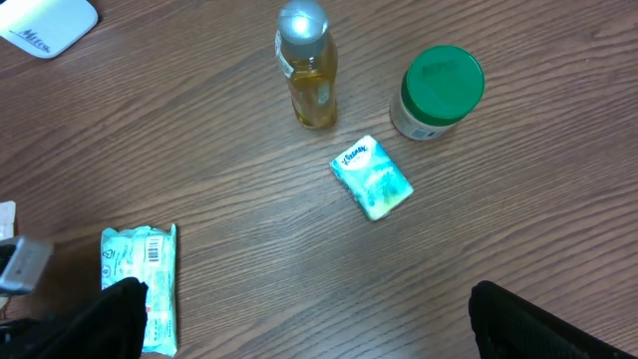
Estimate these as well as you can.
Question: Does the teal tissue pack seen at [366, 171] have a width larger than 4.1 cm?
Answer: Yes.

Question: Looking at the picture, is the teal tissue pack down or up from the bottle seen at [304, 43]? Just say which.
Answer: down

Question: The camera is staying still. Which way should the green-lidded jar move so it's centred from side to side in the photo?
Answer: left

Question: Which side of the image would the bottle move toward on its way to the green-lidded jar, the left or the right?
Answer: right

